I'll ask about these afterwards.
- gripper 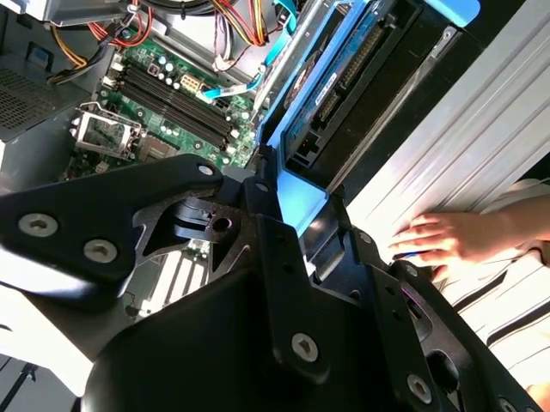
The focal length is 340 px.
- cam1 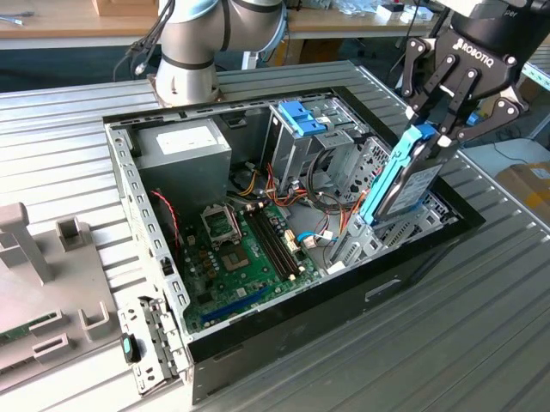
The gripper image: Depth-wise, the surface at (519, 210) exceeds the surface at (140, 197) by 39.5 centimeters.
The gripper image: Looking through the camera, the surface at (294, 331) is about 6.6 centimeters away.
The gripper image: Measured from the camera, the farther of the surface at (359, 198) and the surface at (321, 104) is the surface at (359, 198).
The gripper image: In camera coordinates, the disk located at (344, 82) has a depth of 14.1 centimeters.
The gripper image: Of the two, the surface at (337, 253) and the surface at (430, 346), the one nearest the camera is the surface at (430, 346).
